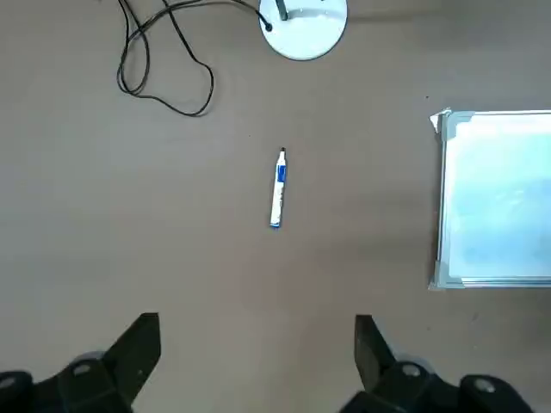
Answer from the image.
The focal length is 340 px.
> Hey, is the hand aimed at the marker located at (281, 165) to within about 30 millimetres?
Nope.
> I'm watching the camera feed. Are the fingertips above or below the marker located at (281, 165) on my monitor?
The fingertips appear below the marker located at (281, 165) in the photo.
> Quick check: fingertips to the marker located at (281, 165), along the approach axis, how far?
That'd be 42.0 centimetres.
